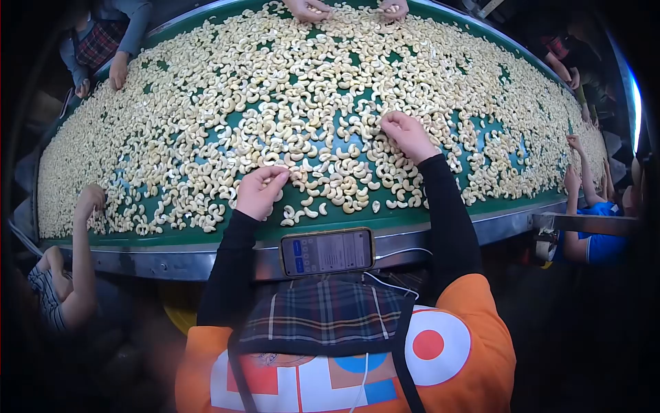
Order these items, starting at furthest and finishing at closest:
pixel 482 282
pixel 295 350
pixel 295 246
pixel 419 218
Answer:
pixel 419 218, pixel 295 246, pixel 482 282, pixel 295 350

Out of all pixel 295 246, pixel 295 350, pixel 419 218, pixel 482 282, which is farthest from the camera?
pixel 419 218

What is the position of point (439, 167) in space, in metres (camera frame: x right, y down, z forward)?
(0.184, -0.074, 0.334)

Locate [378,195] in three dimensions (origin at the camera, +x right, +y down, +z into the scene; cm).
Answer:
(8.4, -2.8, 39.9)

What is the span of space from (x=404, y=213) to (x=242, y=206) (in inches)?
11.90

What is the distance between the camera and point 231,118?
36.4 centimetres

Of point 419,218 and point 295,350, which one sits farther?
point 419,218

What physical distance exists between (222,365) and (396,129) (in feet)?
1.372

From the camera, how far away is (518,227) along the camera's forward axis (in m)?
0.436

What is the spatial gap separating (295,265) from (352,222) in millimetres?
131

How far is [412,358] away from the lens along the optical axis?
0.538 feet

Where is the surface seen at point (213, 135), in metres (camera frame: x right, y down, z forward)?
(-0.248, -0.151, 0.363)

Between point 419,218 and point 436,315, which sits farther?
point 419,218

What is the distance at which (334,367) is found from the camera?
17.4 centimetres

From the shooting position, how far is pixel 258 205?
30.9cm

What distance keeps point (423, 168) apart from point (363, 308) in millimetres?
260

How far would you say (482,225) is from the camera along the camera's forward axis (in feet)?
1.305

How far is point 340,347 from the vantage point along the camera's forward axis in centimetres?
18.2

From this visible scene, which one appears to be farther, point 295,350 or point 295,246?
point 295,246

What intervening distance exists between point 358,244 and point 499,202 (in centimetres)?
40.9

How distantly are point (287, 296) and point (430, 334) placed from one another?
17.0 centimetres

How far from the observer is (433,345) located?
0.167 meters

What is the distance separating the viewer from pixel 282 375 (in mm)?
153
